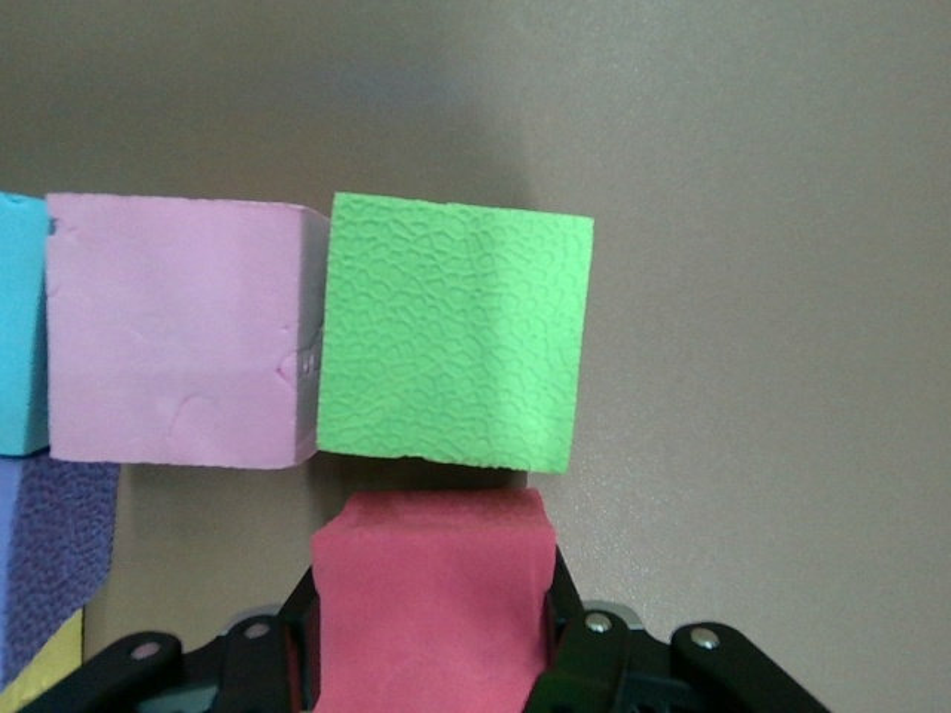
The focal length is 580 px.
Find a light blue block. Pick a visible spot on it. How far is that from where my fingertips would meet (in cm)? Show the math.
Where the fingertips would meet: pixel (440, 568), depth ≈ 16.4 cm
Light blue block: pixel (20, 320), depth ≈ 13.3 cm
Forward = object depth - fingertip depth = 13.3 - 16.4 = -3.1 cm
Right of the fingertips ≈ -9.7 cm
Down from the fingertips ≈ -6.9 cm
Straight-line distance = √(forward² + right² + down²) = √((-3.1)² + (-9.7)² + (-6.9)²) = 12.3 cm
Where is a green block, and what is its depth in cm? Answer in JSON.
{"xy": [453, 334], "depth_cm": 13.6}
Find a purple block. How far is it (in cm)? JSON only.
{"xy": [54, 548], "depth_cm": 15.9}
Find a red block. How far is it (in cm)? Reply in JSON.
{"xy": [430, 594], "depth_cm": 13.4}
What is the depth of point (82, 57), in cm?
18.8
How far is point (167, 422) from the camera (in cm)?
13.6
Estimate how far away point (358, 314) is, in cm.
13.4
